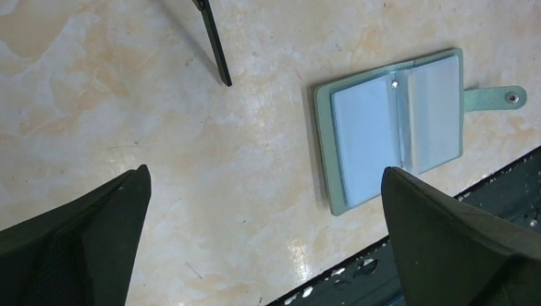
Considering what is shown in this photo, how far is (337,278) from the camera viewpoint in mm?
350

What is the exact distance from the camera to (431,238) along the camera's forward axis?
0.106m

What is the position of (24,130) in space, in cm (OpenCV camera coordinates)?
(-13.6, -1.2, 21.7)

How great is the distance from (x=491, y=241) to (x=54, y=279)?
9.0 cm

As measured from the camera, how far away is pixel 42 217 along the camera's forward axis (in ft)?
0.318

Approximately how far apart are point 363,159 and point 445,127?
0.305 ft

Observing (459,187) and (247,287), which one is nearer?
(247,287)

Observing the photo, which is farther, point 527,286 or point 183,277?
point 183,277

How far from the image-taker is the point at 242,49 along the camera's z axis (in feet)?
0.859

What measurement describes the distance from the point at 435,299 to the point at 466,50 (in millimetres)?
314

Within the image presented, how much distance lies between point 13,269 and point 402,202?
104 millimetres

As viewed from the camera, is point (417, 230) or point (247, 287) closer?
point (417, 230)

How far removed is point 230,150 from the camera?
276 mm

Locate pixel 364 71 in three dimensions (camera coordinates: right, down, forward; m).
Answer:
(0.074, -0.064, 0.310)

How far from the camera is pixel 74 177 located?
235 mm

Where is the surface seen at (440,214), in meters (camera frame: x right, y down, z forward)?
(0.042, 0.015, 0.100)

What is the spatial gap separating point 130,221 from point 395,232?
8.7 centimetres

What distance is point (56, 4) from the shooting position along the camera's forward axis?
208mm

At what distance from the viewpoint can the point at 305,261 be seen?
0.332 metres

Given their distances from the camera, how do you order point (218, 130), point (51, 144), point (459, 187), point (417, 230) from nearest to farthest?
point (417, 230) → point (51, 144) → point (218, 130) → point (459, 187)

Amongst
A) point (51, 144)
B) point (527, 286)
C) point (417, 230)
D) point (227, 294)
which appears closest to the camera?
point (527, 286)

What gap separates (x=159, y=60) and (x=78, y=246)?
0.167m

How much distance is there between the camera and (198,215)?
27.8 centimetres
